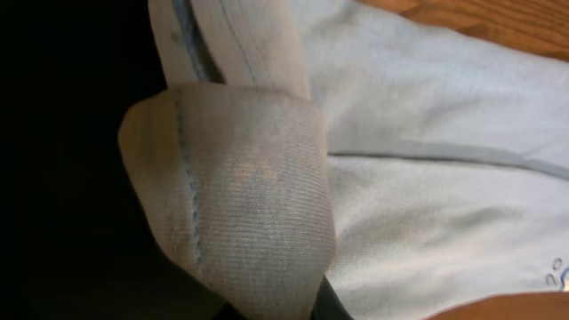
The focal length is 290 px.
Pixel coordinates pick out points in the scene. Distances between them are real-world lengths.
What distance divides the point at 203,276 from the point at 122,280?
90 millimetres

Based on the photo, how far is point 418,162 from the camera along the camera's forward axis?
0.194m

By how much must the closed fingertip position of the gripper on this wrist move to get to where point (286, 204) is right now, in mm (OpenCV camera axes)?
(1, -19, 1)

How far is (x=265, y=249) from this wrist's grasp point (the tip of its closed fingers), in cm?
1.2

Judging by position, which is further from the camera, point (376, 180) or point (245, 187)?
point (376, 180)

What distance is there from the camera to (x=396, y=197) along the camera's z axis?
198 mm

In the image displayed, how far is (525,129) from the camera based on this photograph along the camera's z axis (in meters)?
0.219

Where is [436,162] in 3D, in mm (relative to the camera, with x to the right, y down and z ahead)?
(104, 1, 199)

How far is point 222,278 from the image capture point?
8.7cm

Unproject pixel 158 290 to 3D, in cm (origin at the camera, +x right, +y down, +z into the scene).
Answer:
(-6.9, 7.0, 15.6)

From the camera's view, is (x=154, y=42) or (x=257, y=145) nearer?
(x=257, y=145)

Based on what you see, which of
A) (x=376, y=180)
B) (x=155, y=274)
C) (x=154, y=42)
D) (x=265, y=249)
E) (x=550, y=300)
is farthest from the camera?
(x=550, y=300)

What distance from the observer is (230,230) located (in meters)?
0.090

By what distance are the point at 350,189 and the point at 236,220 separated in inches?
4.14

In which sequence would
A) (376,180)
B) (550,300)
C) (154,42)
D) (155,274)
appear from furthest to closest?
(550,300) → (376,180) → (155,274) → (154,42)

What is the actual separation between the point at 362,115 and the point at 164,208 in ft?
0.401

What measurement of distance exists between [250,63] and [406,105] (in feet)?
0.353

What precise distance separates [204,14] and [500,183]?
9.62 inches

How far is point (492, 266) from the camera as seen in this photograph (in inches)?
10.46

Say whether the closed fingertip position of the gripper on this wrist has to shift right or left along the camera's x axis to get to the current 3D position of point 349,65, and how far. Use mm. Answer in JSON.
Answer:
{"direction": "right", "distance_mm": 37}

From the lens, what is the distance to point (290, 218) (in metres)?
0.095

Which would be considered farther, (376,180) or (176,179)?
(376,180)

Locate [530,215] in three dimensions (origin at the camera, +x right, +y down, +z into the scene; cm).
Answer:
(21.8, 4.9, 25.5)

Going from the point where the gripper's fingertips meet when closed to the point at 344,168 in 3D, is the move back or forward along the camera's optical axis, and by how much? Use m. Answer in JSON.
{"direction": "forward", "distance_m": 0.081}

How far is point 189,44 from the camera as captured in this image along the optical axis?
12.0cm

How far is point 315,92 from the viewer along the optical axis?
0.160 m

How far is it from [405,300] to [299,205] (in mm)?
202
